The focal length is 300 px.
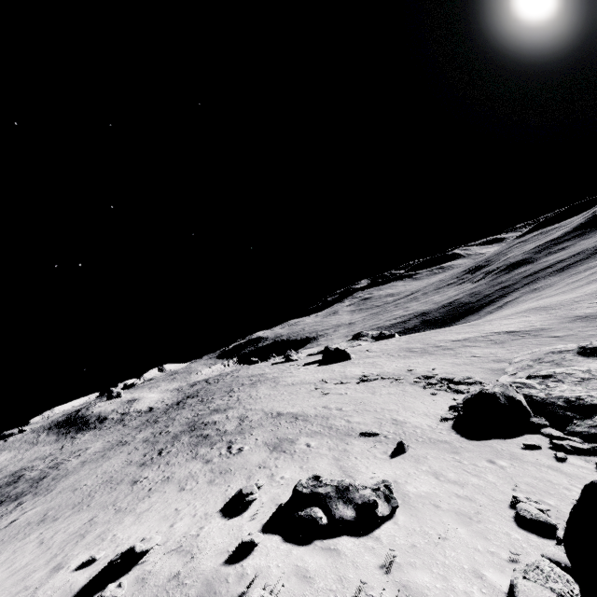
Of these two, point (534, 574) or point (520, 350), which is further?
point (520, 350)

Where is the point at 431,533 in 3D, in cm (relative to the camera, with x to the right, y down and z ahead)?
(355, 627, 797)

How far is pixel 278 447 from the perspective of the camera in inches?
669

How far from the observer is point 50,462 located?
39.0 m

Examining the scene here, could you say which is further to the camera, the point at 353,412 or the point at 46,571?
the point at 353,412

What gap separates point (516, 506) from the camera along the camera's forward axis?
8977 mm

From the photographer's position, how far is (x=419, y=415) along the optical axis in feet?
63.0

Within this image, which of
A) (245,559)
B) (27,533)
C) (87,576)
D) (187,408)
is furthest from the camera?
(187,408)

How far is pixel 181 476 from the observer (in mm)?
16109

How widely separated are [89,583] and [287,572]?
17.9ft

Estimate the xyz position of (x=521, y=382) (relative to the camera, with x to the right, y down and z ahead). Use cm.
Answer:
(1445, 546, 1931)

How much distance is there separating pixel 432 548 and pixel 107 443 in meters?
42.1

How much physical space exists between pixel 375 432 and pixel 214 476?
28.4 ft

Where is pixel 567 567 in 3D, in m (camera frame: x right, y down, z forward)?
(5.99, 5.99, 6.64)

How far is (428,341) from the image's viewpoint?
5134 cm

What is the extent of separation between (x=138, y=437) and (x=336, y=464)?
2894cm

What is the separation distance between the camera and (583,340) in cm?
3231

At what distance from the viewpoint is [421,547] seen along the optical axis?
7457 millimetres

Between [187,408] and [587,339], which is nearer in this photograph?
[587,339]

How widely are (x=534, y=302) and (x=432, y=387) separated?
65.5m

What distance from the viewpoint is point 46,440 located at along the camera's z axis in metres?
55.3

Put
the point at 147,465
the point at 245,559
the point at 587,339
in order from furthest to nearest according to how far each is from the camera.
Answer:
the point at 587,339 > the point at 147,465 > the point at 245,559

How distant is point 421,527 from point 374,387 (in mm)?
20742
